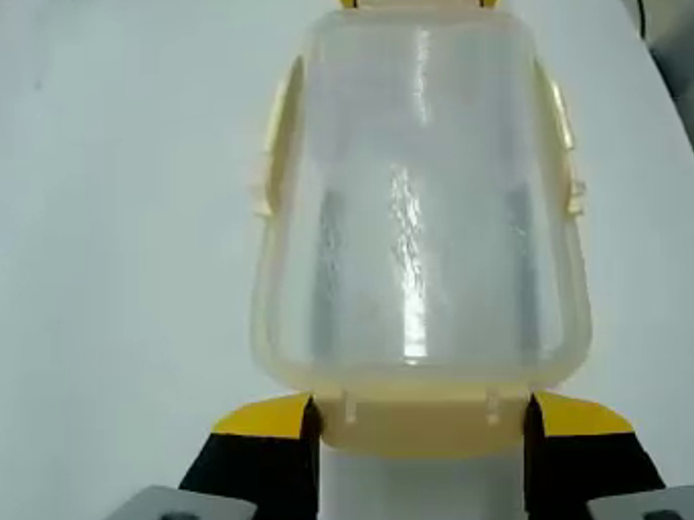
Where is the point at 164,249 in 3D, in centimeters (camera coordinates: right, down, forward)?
(-11.5, -0.3, 25.2)

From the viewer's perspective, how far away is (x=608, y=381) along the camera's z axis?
0.595ft

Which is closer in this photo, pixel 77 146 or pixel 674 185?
pixel 674 185

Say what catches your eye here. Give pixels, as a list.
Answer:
- clear plastic food container (419, 223)
- white table (69, 233)

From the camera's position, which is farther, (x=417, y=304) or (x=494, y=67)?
(x=494, y=67)

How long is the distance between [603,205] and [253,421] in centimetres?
21.9

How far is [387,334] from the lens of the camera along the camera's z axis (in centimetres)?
17.2

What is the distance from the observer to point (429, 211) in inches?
7.57

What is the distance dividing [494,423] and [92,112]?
1.256ft

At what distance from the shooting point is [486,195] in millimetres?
190

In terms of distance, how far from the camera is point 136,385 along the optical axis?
0.223 m

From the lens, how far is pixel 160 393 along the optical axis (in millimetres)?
219

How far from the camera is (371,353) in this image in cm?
17.0

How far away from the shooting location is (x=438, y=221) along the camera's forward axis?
19.0cm

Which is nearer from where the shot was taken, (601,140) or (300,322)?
(300,322)

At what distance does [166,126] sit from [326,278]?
0.642 feet

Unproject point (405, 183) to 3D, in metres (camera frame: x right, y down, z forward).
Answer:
(0.027, -0.036, 0.199)

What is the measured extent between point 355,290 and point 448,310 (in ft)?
0.131
